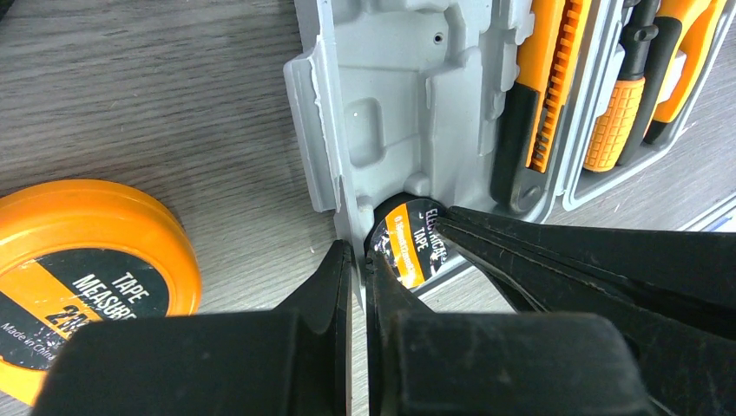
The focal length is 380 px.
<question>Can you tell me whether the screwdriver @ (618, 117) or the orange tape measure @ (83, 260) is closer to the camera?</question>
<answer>The orange tape measure.</answer>
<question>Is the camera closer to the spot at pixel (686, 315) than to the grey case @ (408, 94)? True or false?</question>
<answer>True.</answer>
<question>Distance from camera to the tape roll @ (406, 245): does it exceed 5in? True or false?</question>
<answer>True.</answer>
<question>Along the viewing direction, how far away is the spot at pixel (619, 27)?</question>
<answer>About 15.6cm.</answer>
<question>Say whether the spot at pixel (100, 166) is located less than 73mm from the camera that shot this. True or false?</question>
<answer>False.</answer>
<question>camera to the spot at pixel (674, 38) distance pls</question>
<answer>About 18.7cm.</answer>
